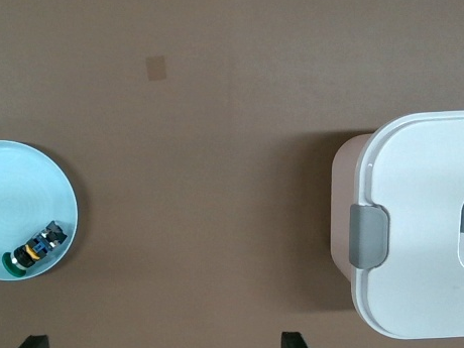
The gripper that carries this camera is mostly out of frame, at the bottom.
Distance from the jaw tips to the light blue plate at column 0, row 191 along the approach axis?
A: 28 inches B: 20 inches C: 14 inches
C
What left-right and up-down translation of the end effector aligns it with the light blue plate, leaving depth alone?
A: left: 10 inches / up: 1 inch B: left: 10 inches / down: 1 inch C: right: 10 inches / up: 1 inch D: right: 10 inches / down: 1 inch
A
